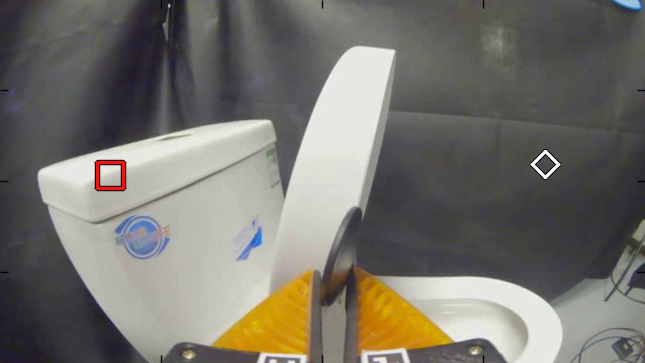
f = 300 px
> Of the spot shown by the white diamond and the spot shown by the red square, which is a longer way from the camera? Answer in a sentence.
Measured from the camera, the farther of the spot shown by the white diamond and the spot shown by the red square is the spot shown by the white diamond.
